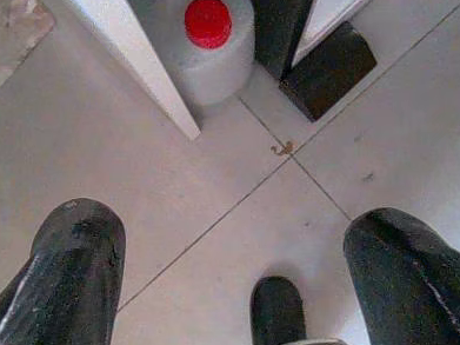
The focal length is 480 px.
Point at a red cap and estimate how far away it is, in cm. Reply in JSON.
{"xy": [204, 31], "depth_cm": 44.3}
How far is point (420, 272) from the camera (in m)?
0.074
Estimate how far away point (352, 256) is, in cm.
10.5
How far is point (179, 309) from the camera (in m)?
0.664
